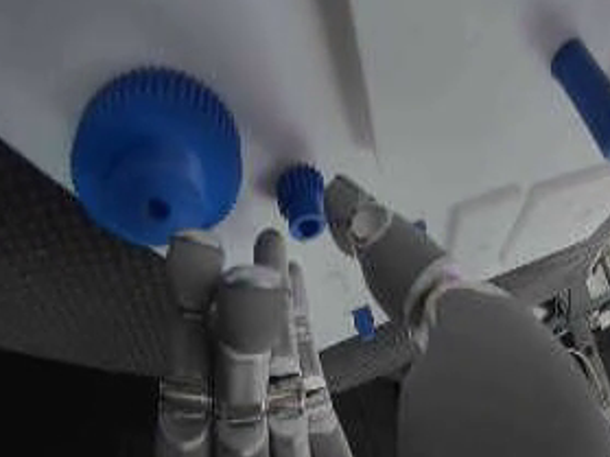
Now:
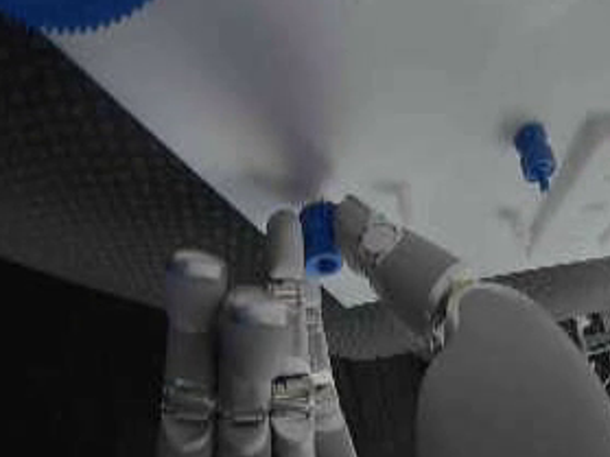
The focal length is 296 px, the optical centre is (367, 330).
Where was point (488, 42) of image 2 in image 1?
[375, 197]
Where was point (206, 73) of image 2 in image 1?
[223, 242]
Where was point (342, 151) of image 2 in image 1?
[301, 263]
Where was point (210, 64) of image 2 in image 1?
[226, 239]
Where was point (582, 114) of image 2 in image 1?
[447, 205]
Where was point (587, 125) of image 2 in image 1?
[453, 209]
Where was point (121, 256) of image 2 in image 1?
[146, 344]
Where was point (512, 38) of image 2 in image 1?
[388, 191]
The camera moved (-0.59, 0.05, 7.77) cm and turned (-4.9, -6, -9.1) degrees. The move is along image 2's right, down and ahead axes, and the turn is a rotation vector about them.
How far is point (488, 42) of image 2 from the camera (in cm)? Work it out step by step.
Same point in image 1: (375, 197)
Lens distortion: too large to triangulate
Estimated depth ~ 6.6 cm
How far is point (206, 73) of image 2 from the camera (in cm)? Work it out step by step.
Same point in image 1: (223, 242)
Lens distortion: too large to triangulate
Estimated depth ~ 6.5 cm
